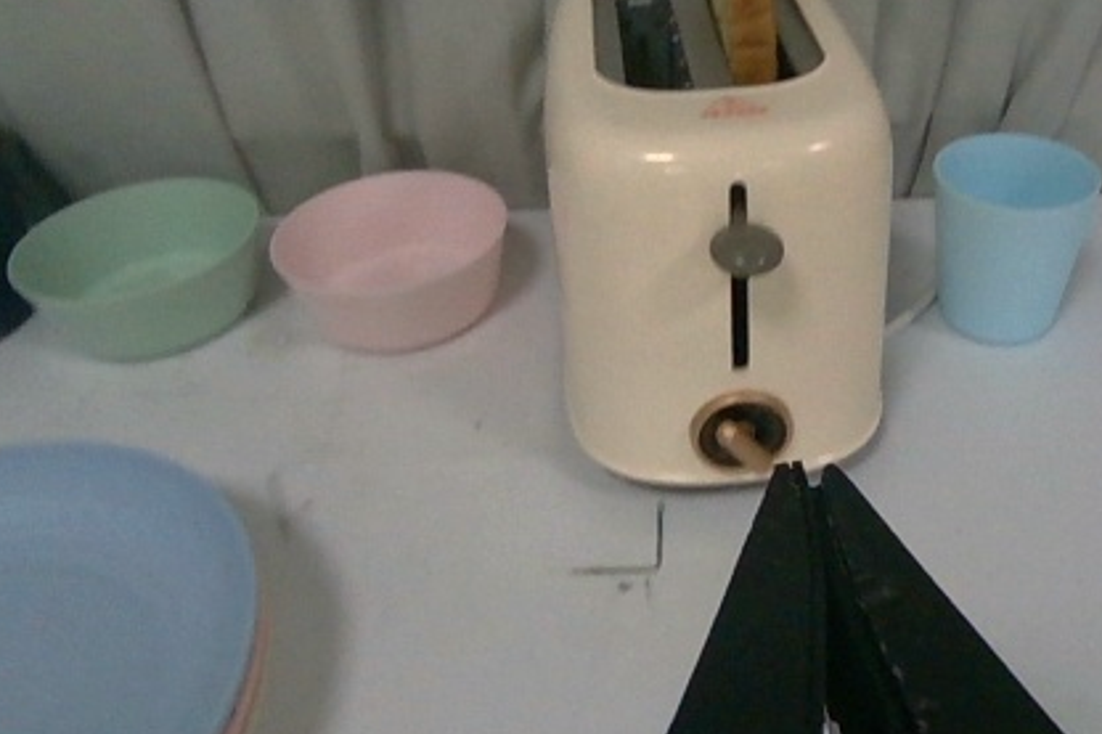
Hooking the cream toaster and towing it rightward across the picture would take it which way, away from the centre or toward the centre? away from the centre
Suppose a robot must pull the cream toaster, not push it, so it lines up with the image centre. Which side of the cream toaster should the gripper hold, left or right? left
